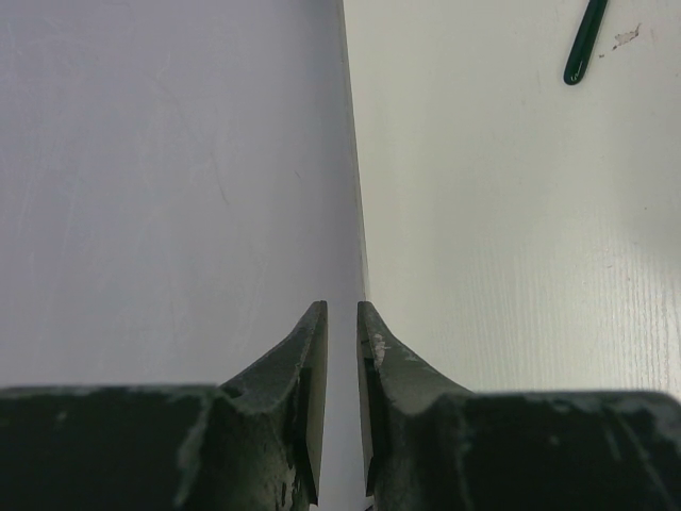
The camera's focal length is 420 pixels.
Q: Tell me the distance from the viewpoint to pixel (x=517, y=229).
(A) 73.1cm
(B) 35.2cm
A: B
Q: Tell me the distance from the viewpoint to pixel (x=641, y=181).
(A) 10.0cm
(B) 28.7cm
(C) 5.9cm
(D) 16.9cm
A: B
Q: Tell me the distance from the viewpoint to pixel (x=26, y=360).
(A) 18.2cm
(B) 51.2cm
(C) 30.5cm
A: C
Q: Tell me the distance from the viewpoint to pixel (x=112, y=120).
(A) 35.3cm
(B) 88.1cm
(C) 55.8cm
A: A
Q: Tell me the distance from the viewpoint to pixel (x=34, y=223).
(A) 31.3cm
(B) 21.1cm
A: A
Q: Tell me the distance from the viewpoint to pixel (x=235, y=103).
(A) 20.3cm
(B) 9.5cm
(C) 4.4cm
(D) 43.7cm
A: D
